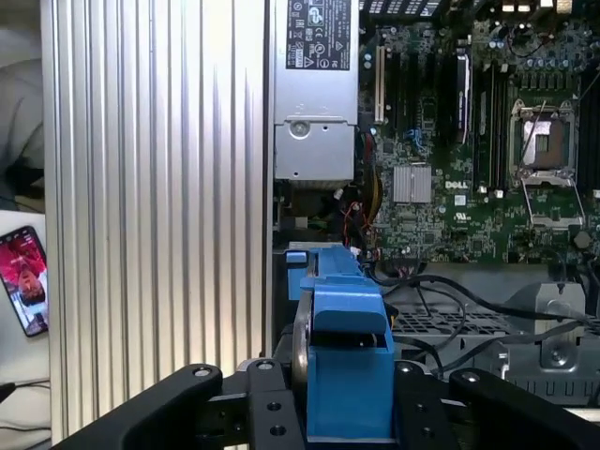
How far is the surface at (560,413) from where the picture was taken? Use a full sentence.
The range from the camera to the surface at (560,413) is 0.089 metres.
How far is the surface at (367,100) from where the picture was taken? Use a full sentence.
The range from the camera to the surface at (367,100) is 0.432 metres.
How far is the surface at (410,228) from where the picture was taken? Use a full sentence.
The range from the camera to the surface at (410,228) is 0.443 metres.
